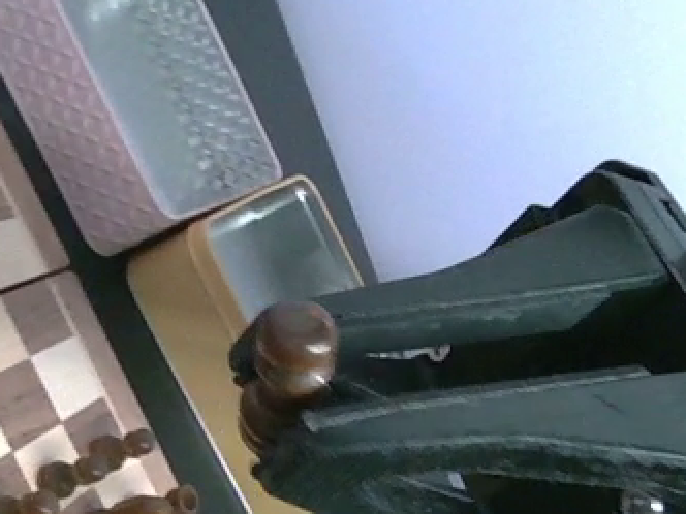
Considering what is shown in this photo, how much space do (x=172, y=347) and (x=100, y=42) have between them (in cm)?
21.1

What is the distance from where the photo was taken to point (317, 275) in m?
0.603

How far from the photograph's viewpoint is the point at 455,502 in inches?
6.02

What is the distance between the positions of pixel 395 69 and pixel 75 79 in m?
0.515

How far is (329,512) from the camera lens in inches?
5.08

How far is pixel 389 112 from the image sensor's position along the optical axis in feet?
2.859

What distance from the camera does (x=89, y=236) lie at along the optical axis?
1.396 ft

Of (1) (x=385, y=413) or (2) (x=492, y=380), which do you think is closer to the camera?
(1) (x=385, y=413)

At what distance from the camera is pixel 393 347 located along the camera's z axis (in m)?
0.136

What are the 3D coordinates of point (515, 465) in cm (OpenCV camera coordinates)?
(2.6, 3.2, 12.5)

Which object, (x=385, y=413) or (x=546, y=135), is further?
(x=546, y=135)

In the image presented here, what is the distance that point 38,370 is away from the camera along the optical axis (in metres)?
0.325

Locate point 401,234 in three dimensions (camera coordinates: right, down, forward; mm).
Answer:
(60, -23, 857)

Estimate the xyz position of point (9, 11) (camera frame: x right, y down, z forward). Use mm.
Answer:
(-170, -125, 408)

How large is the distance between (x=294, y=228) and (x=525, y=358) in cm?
44.1

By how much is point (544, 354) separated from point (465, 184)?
2.252 ft

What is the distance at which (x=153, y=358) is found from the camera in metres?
0.439

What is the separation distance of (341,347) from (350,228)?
0.675 m

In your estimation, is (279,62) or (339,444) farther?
(279,62)

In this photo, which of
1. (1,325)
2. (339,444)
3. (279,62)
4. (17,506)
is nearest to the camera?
(339,444)

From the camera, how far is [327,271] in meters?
0.602

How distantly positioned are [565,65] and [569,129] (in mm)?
63

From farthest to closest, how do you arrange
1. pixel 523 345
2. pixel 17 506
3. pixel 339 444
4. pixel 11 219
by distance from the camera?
1. pixel 11 219
2. pixel 17 506
3. pixel 523 345
4. pixel 339 444
